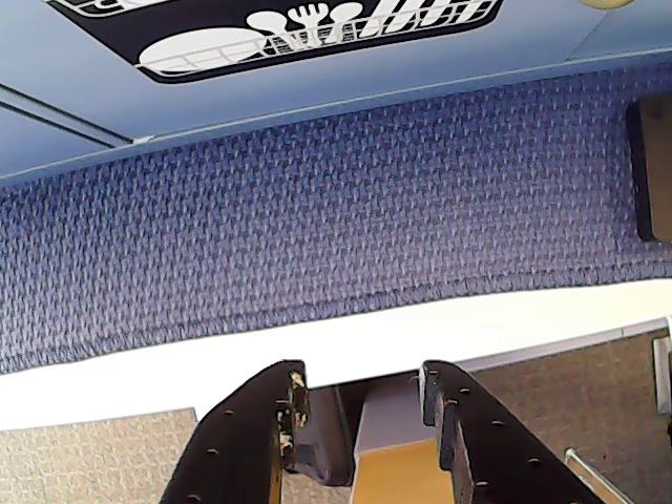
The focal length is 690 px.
Question: Compute the depth of pixel column 635, row 63 in camera coordinates. Measure in cm. Roughly is fine.
Answer: approximately 34 cm

